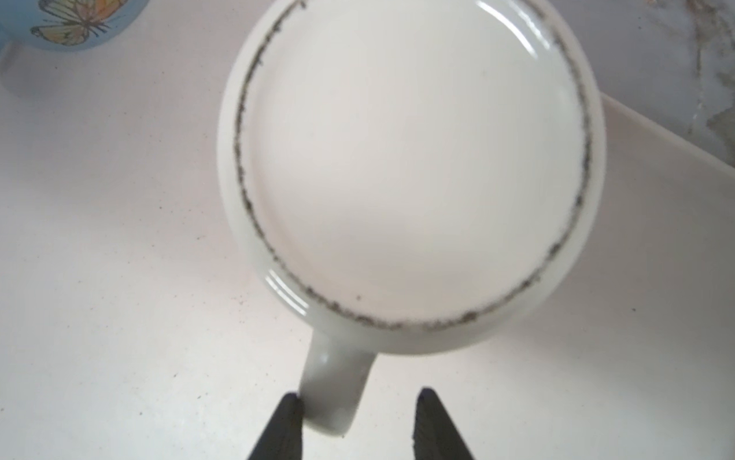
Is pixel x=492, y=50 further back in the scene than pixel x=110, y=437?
No

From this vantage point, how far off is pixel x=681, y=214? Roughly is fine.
It's 15 cm away.

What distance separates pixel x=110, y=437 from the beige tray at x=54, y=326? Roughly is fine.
Estimated: 5 cm.

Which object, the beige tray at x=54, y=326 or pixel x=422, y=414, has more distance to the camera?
It would be the beige tray at x=54, y=326.

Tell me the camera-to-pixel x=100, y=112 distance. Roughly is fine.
Maybe 16 cm.

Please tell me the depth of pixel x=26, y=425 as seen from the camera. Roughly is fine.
It's about 16 cm away.

